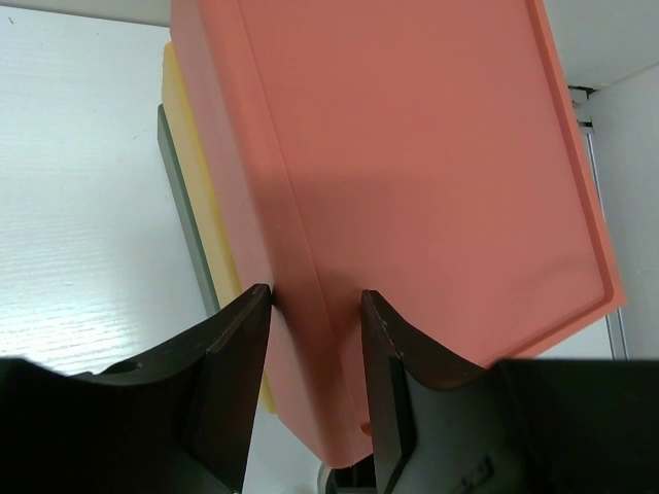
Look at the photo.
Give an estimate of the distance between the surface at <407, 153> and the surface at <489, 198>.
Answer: 46 mm
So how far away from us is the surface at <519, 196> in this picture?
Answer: 190 mm
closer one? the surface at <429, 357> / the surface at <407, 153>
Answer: the surface at <429, 357>
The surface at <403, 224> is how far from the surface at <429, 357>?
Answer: 85 mm
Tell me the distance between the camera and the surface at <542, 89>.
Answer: 204 mm
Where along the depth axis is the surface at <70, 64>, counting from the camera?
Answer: 312 mm
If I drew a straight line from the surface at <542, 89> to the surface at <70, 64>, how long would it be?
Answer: 334 mm
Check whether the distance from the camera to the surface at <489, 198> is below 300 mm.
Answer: yes
